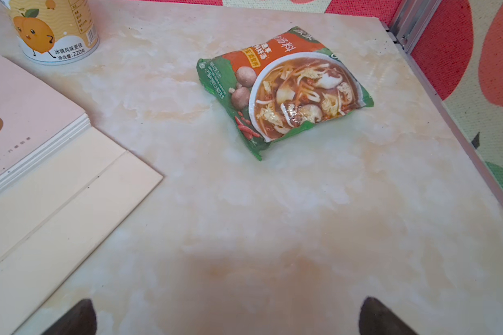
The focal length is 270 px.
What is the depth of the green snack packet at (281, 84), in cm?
22.8
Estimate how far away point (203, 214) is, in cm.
18.8
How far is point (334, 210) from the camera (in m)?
0.20
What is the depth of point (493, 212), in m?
0.21
